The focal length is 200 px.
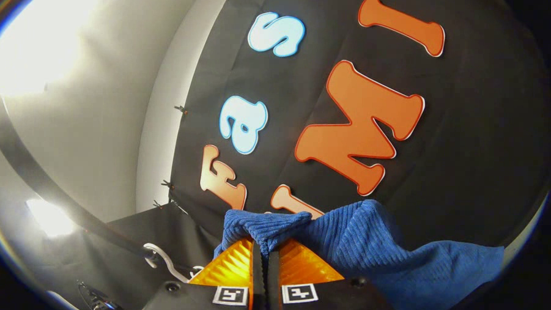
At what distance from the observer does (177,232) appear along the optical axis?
90.2cm

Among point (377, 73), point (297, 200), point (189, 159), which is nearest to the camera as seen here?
point (377, 73)

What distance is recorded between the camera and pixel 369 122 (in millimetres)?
518

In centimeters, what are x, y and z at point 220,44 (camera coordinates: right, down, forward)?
(-25.7, -60.7, 77.5)

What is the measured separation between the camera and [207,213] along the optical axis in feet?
3.30

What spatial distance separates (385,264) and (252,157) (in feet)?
2.30

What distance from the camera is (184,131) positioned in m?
1.02

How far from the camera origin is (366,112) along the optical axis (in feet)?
1.70

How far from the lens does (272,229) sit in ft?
0.41

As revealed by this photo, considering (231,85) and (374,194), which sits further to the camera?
(231,85)

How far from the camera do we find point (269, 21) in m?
0.60

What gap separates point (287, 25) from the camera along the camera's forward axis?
0.57 m

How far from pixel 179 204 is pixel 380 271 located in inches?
49.65

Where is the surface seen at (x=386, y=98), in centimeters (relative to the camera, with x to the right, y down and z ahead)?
(32.7, -18.1, 47.9)

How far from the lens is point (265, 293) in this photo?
0.232ft

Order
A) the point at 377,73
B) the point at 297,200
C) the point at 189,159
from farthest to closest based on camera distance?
the point at 189,159
the point at 297,200
the point at 377,73

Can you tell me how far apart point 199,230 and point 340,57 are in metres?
1.16

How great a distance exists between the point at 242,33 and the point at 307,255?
897mm

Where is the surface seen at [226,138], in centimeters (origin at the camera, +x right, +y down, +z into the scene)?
(-21.7, -8.3, 84.4)

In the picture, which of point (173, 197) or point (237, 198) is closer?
point (237, 198)

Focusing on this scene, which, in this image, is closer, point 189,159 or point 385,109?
point 385,109

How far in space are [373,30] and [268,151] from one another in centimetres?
62.3

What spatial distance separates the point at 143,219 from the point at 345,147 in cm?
106.0
